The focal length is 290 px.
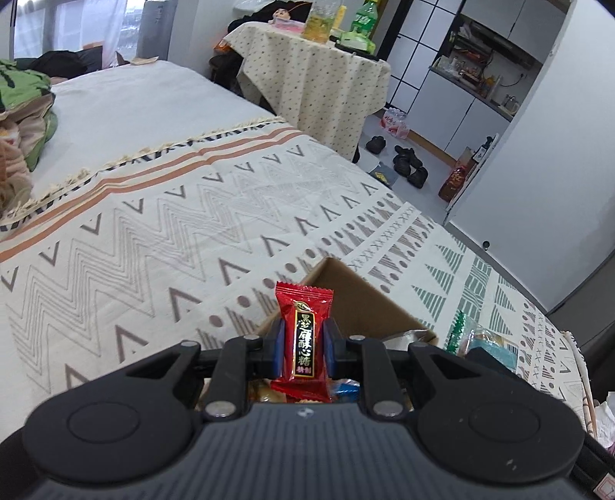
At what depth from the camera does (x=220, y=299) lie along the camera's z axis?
0.329m

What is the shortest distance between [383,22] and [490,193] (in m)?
2.439

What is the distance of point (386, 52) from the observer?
246.5 cm

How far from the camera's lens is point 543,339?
461 mm

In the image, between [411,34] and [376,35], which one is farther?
[376,35]

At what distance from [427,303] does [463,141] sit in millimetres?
2352

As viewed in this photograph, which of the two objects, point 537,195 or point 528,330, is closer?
point 528,330

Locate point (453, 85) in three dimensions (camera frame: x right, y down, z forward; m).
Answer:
(1.293, -1.486, 1.916)

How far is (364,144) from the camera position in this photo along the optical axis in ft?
6.321

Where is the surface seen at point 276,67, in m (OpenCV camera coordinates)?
(-0.086, -0.580, 0.740)

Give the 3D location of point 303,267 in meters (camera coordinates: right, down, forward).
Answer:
(-0.003, 0.016, 0.405)

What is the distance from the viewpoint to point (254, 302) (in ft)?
1.119

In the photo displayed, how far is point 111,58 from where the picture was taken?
1562 millimetres

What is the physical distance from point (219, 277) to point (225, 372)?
0.288 meters

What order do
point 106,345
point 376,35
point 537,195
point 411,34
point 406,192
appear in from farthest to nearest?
point 376,35 → point 411,34 → point 406,192 → point 537,195 → point 106,345

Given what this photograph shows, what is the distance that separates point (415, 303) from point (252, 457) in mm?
433

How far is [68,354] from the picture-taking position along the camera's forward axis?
0.221 meters

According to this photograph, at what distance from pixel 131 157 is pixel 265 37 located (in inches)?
21.80

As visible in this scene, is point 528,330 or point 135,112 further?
point 135,112

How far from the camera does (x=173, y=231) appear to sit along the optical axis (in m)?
0.376

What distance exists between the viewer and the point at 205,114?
2.141ft

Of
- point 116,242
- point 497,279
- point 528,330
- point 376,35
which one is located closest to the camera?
point 116,242

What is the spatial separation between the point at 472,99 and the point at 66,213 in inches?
106.96
